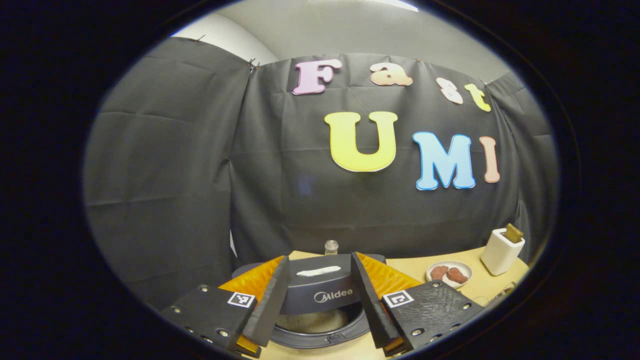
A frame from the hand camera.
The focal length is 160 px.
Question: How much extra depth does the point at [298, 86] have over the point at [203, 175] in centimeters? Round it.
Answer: Behind the point at [203, 175], at a greater camera distance, sits the point at [298, 86], by 15 cm.

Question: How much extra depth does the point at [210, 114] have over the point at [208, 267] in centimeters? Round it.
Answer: Behind the point at [208, 267], at a greater camera distance, sits the point at [210, 114], by 10 cm.

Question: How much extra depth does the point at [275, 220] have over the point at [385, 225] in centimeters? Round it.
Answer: Behind the point at [385, 225], at a greater camera distance, sits the point at [275, 220], by 11 cm.

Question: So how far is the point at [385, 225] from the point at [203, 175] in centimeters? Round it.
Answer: Going straight from the point at [385, 225] to the point at [203, 175] covers 91 cm.

